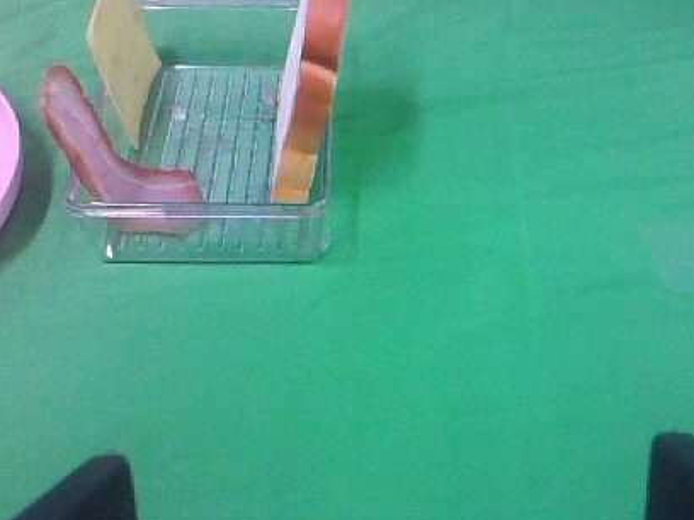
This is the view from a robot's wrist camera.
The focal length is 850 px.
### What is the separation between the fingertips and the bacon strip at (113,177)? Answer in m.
0.385 m in a straight line.

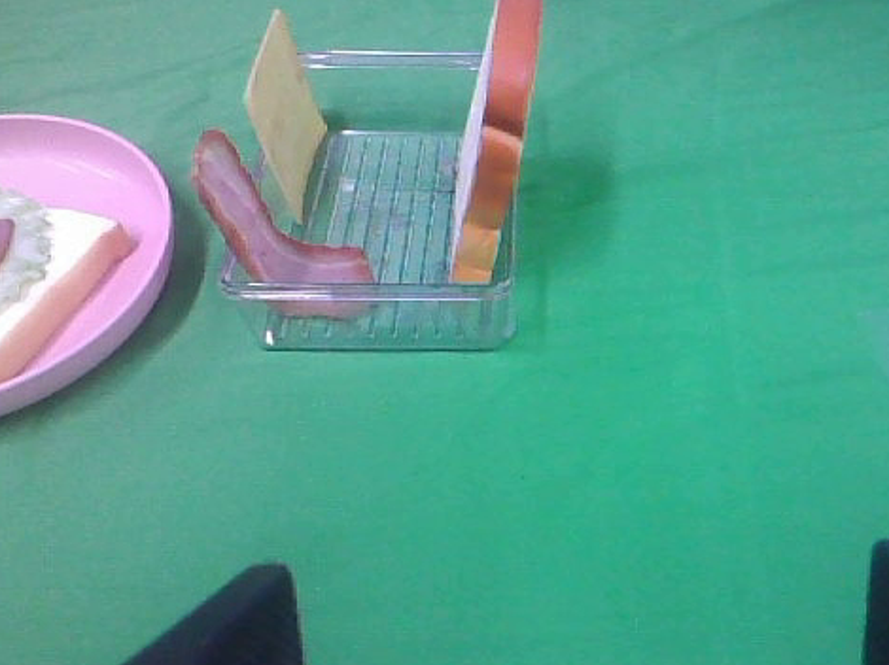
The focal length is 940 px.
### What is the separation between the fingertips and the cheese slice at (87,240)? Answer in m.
0.438 m in a straight line.

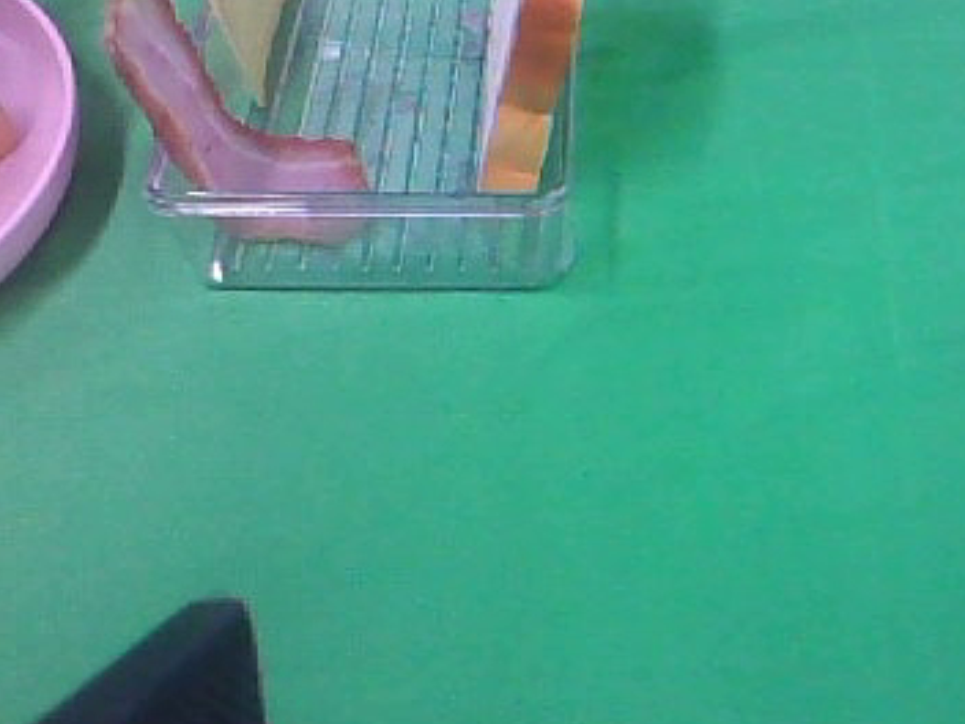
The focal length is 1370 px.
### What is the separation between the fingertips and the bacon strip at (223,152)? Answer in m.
0.385 m in a straight line.

